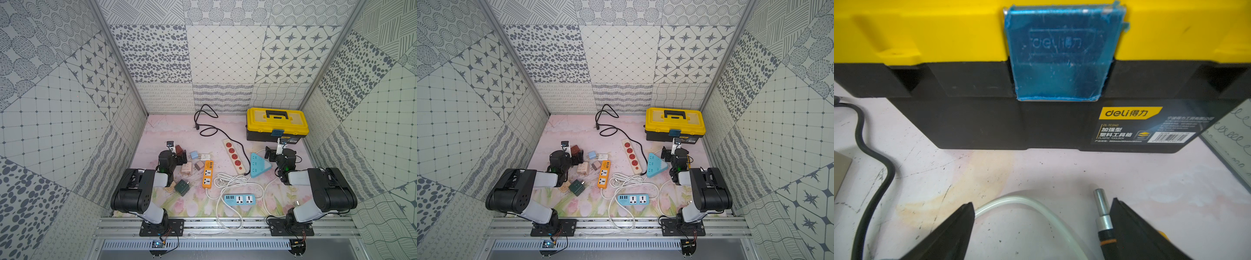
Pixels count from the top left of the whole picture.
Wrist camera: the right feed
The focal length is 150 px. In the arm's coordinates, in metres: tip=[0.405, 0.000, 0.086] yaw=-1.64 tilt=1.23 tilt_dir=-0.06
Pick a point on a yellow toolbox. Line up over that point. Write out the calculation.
Yellow toolbox: at (946, 34)
Spot straight below the gripper: (1042, 233)
Gap right in the picture ≈ -0.055 m
Gap up in the picture ≈ 0.064 m
Picture right, in the arm's axes = (cos(yaw), sin(yaw)) = (cos(-1.64), sin(-1.64)) = (-0.069, -0.998)
Picture up, in the arm's axes = (-sin(yaw), cos(yaw)) = (0.998, -0.069)
Move = gap right × picture right + gap up × picture up = -0.055 × (-0.069, -0.998) + 0.064 × (0.998, -0.069) = (0.068, 0.050) m
New position = tip + move = (0.405, 0.000) + (0.068, 0.050) = (0.473, 0.050) m
Length of the move = √(0.068² + 0.050²) = 0.084 m
Lined up before moving (within 0.02 m)? 0.084 ≥ 0.02, so no
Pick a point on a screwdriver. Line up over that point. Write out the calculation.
Screwdriver: at (1099, 202)
Spot straight below the gripper: (1042, 233)
Gap right in the picture ≈ 0.059 m
Gap up in the picture ≈ 0.023 m
Picture right, in the arm's axes = (cos(yaw), sin(yaw)) = (cos(-1.64), sin(-1.64)) = (-0.069, -0.998)
Picture up, in the arm's axes = (-sin(yaw), cos(yaw)) = (0.998, -0.069)
Move = gap right × picture right + gap up × picture up = 0.059 × (-0.069, -0.998) + 0.023 × (0.998, -0.069) = (0.019, -0.060) m
New position = tip + move = (0.405, 0.000) + (0.019, -0.060) = (0.424, -0.060) m
Length of the move = √(0.019² + (-0.060)²) = 0.063 m
Lined up before moving (within 0.02 m)? 0.063 ≥ 0.02, so no
